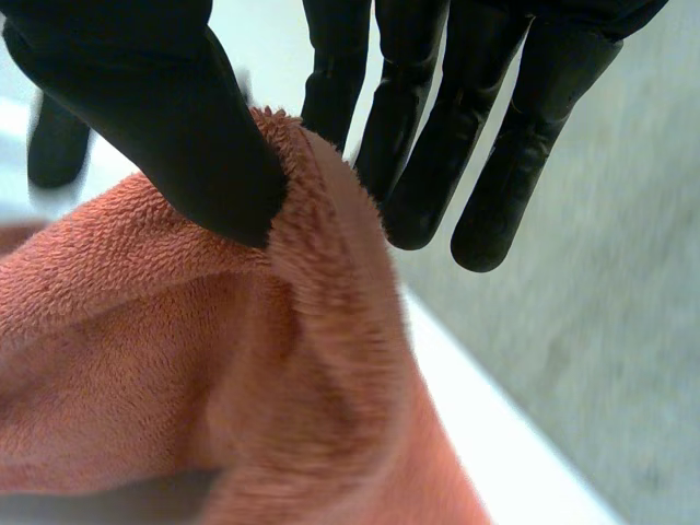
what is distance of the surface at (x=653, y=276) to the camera Approximately 57.8cm.
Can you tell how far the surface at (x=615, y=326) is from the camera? Approximately 60.1cm.
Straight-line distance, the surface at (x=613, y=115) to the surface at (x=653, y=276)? Approximately 24.7cm.
